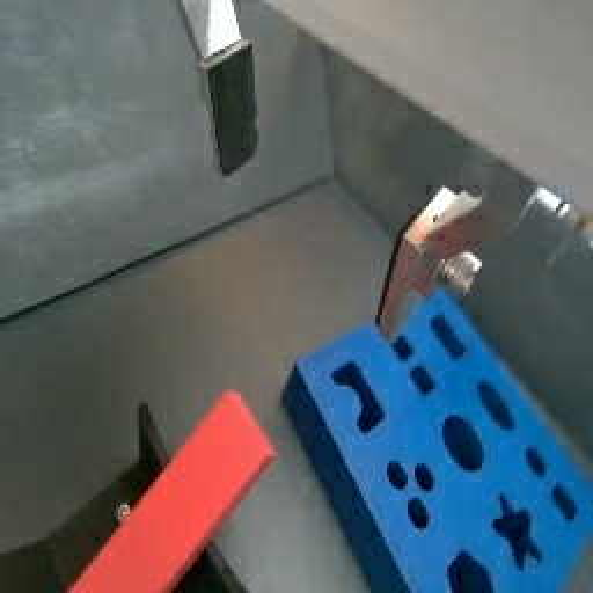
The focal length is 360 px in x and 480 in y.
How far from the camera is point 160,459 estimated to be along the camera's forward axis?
0.805 ft

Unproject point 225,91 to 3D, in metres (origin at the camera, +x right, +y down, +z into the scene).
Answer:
(-0.026, -0.062, 0.144)

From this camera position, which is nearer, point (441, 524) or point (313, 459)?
point (441, 524)

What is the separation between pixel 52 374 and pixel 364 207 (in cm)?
44.9

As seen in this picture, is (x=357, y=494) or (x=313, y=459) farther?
(x=313, y=459)

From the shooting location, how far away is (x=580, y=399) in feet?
1.45

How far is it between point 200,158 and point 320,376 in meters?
0.25

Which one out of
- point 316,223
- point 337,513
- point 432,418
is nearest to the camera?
point 337,513

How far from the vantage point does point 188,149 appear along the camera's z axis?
429mm

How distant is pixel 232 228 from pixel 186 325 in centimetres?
13.4

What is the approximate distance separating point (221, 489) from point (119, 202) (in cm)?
27.0

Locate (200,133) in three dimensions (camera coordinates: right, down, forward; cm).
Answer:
(-10.9, -14.9, 43.9)

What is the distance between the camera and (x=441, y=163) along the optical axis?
502 mm

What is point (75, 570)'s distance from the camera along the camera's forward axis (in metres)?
0.24

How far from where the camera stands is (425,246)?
10.8cm

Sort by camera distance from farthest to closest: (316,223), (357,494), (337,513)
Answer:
(316,223) → (337,513) → (357,494)

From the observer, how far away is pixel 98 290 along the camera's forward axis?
1.202 ft

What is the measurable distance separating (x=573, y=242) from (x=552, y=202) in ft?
0.14

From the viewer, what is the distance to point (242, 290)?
0.42 metres

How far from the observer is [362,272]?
0.50m

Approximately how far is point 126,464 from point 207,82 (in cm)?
24.8

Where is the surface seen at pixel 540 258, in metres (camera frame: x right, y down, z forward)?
(0.314, -0.036, 0.448)
